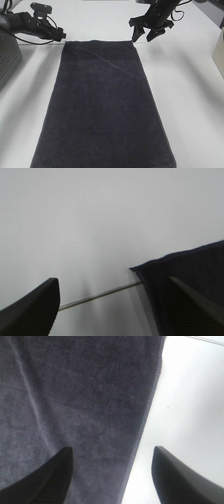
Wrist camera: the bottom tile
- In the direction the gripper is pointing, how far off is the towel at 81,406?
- 0.119 m more.
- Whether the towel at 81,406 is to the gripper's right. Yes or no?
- No
